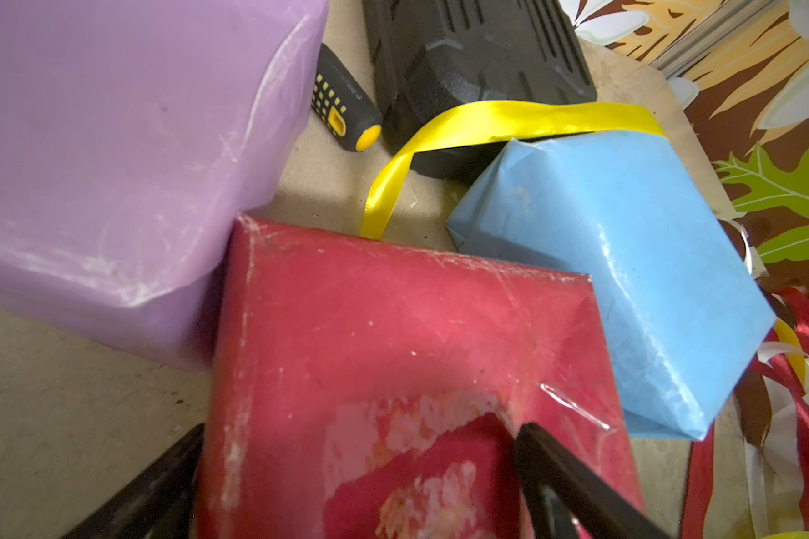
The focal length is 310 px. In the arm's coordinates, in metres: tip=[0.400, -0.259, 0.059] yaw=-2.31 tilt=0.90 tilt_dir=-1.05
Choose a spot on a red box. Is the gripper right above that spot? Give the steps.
Red box: at (408, 330)
Where the gripper would land: (370, 443)
Offset right in the image ≈ 0.001 m
Offset up in the image ≈ 0.028 m
Image right, in the arm's axes = (cos(yaw), sin(yaw)) = (cos(-2.31), sin(-2.31)) = (-0.674, -0.739)
Image up, in the arm's axes = (-sin(yaw), cos(yaw)) = (0.739, -0.674)
Move = offset right × image right + offset up × image up = 0.001 × (-0.674, -0.739) + 0.028 × (0.739, -0.674) = (0.020, -0.020) m
Target = tip + move = (0.400, -0.259) + (0.020, -0.020) = (0.420, -0.279) m
Distance to move = √(0.020² + (-0.020)²) = 0.028 m
Lined up (within 0.02 m)? 0.028 ≥ 0.02, so no
